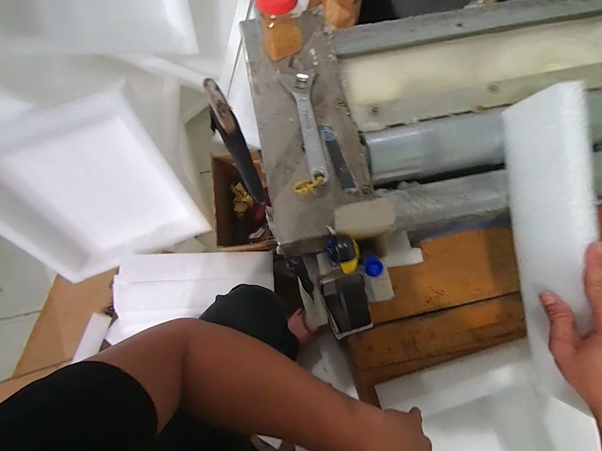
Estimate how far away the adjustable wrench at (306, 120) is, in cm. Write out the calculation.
Opposite edges: (290, 68), (324, 183)
Physical size parallel to the image plane ≈ 15.6 cm
Size in the image = √((324 − 290)² + (183 − 68)²) = 120 px
Focal length ≈ 260 px
Distance from the camera = focal length × physical size ÷ size in the image = 260 × 15.6 ÷ 120 = 33.8 cm
